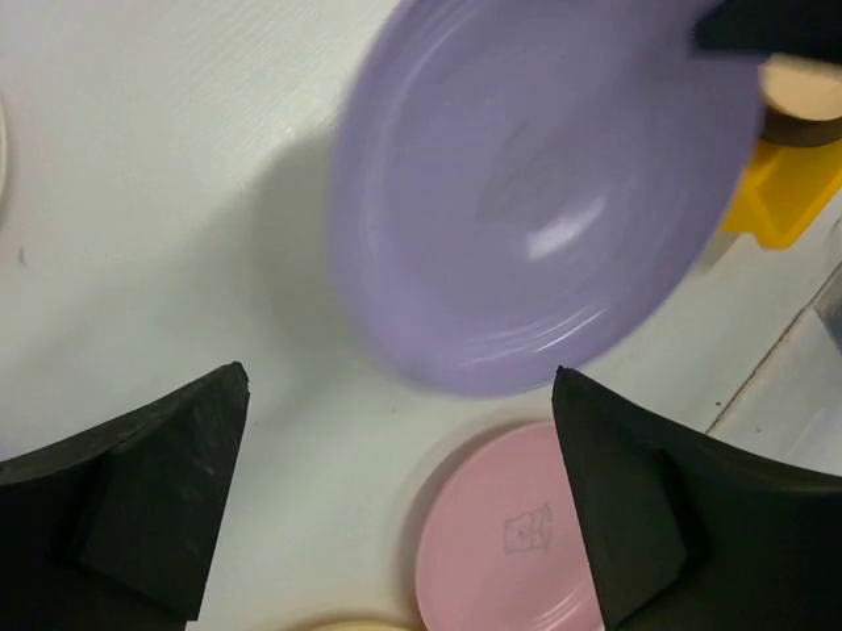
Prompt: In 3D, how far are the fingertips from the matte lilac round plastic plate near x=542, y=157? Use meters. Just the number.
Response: 0.122

